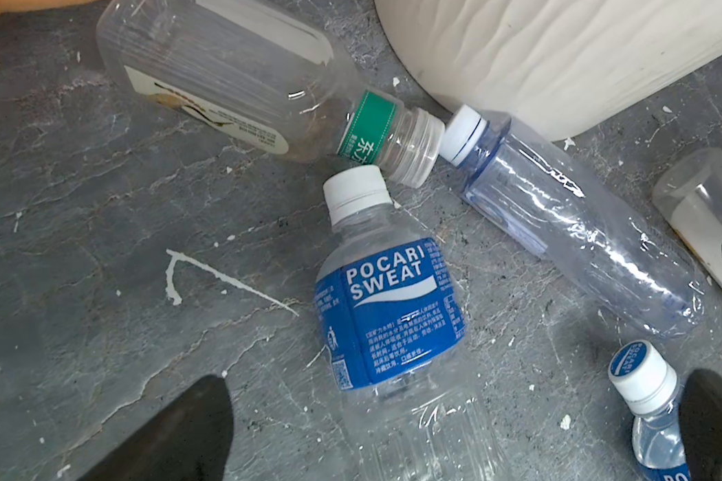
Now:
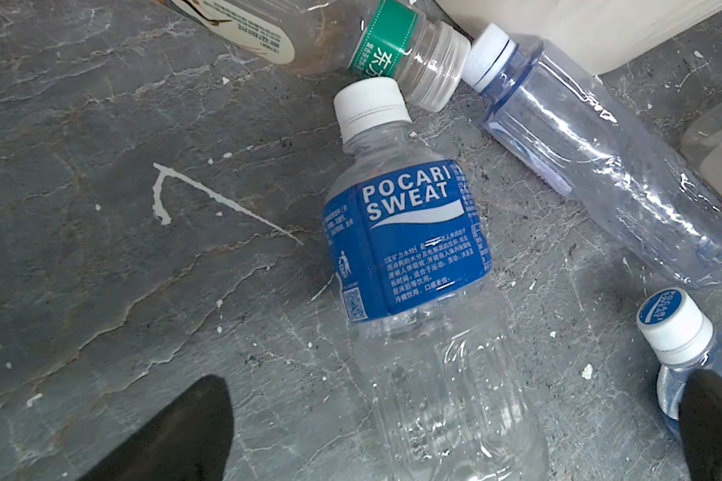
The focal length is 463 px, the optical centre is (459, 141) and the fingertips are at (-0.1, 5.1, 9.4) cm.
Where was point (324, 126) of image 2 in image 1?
[317, 205]
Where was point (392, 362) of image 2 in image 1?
[376, 426]
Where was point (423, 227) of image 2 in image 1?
[399, 304]
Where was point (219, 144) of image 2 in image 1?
[224, 228]
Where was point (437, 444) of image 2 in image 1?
out of view
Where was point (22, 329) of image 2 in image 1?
[53, 407]
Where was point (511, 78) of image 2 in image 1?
[486, 150]
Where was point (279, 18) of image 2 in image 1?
[273, 121]
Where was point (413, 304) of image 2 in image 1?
[392, 374]
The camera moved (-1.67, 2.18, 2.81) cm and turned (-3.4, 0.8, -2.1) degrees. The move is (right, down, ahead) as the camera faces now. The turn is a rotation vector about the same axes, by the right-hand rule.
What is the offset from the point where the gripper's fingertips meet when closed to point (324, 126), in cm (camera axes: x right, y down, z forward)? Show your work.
In image 1: (317, 205)
Lens distortion: small, but non-square pixels can throw off triangulation
Depth by eye ≈ 23.2 cm
Right of the camera = (x - centre x) × depth / focal length = (324 - 459) × 23.2 / 463 = -6.8 cm
Down from the camera = (y - centre y) × depth / focal length = (126 - 141) × 23.2 / 463 = -0.8 cm
Offset = (right, down, depth) - fingertips = (-6.8, -0.8, 23.2) - (-0.1, 5.1, 9.4) = (-6.7, -5.9, 13.8) cm
Between the fingers? no
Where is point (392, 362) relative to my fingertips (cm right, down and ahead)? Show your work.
In image 1: (376, 426)
Lens distortion: small
Without the rotation = (376, 426) rotated by (3.4, -0.8, 2.1) degrees = (363, 387)
Shift in x = 363 - 392 = -29 px
Pixels from centre = 363 - 459 = -96 px
Depth = (focal length × move right - pixels from centre × move ahead) / shift = (463 × (-1.67) - (-96) × 2.81) / (-29) = (-773.21 - (-269.76)) / (-29) = -503.45 / (-29) = 17.4 cm
Right of the camera ≈ -2.5 cm
Down from the camera ≈ 7.7 cm
Offset = (right, down, depth) - fingertips = (-2.5, 7.7, 17.4) - (-0.1, 5.1, 9.4) = (-2.4, 2.6, 8.0) cm
Between the fingers? no
